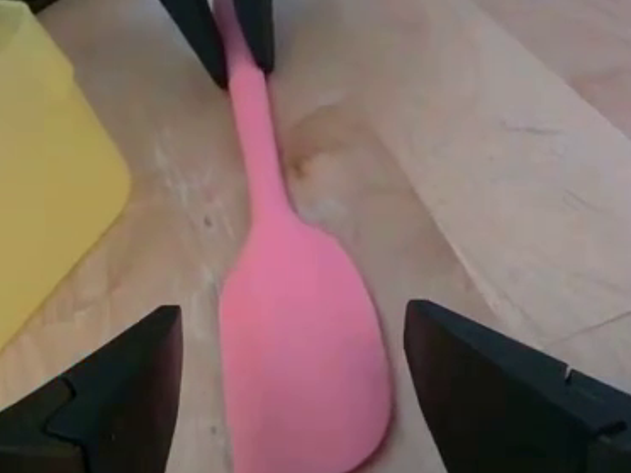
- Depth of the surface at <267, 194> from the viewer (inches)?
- 5.7 inches
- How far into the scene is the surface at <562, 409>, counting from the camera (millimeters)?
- 68 millimeters
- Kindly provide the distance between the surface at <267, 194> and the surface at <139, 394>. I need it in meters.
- 0.080 meters
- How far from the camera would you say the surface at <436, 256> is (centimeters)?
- 12.1 centimeters
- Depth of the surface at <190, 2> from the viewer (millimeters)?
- 186 millimeters
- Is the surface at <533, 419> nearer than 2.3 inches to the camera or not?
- nope
